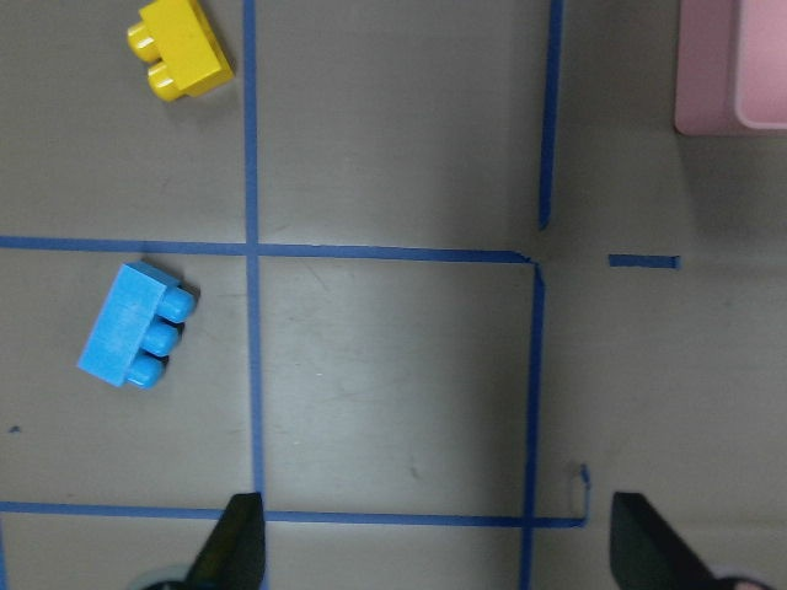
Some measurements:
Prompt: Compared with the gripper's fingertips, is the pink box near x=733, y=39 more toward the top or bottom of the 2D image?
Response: The pink box near x=733, y=39 is closer to the top edge than the gripper's fingertips.

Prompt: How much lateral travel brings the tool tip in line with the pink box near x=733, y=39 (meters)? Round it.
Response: Best guess: 0.20 meters to the right.

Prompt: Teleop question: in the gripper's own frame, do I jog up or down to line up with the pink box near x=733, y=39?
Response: Move the gripper up.

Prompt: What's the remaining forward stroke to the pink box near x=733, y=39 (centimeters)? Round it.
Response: 23 centimeters along the approach axis.

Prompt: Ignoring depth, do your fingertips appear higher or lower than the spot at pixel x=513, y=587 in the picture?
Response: The fingertips are higher in the picture.

